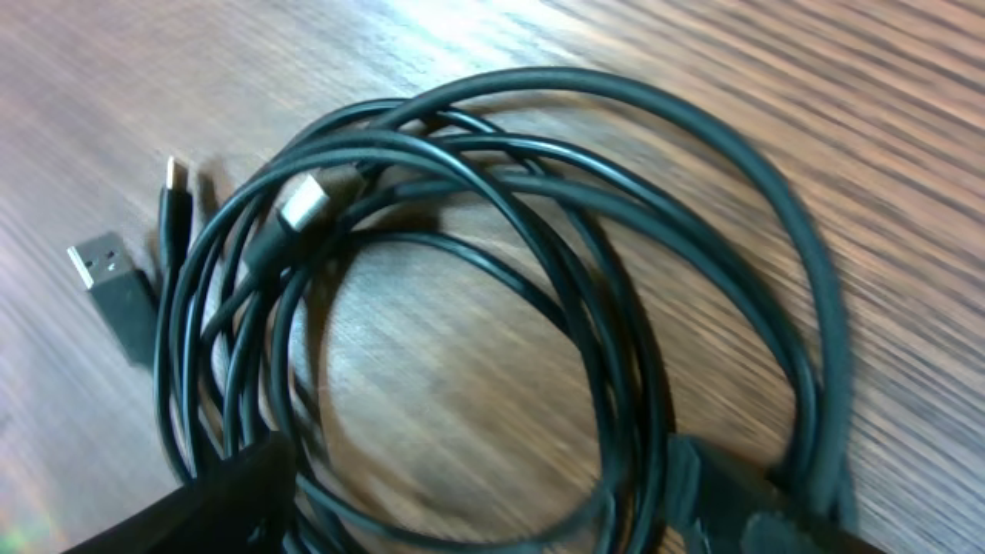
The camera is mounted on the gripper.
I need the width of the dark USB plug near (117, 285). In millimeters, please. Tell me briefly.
Maybe 15 millimetres.
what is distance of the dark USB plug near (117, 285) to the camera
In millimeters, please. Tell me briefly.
Roughly 143 millimetres from the viewpoint.
